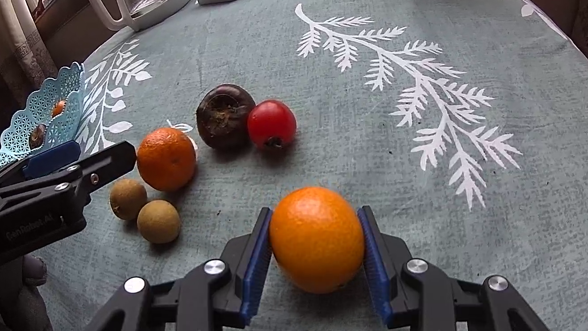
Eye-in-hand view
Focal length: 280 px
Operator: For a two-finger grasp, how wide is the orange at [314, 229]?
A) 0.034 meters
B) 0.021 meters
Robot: A)
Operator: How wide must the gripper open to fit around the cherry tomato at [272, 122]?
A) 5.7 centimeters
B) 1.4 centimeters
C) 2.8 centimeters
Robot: C)
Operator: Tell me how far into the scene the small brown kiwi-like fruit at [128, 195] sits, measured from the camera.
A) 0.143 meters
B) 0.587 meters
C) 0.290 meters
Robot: A)
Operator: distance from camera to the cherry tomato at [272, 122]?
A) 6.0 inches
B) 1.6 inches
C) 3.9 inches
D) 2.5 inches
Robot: A)
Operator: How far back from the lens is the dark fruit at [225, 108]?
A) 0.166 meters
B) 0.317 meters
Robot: A)
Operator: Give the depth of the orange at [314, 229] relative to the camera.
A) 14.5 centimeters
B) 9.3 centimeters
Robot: B)
